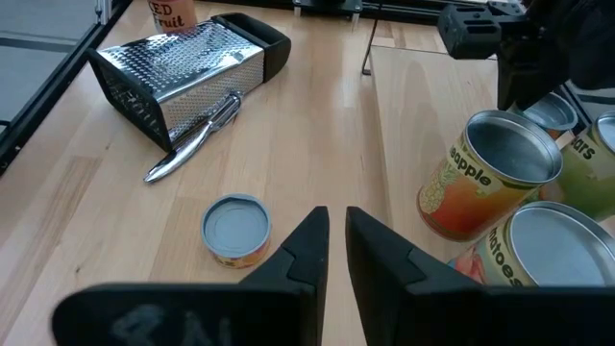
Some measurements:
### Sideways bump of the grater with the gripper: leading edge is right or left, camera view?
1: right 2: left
2

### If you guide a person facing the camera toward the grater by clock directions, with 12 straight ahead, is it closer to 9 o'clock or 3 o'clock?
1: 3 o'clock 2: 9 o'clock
1

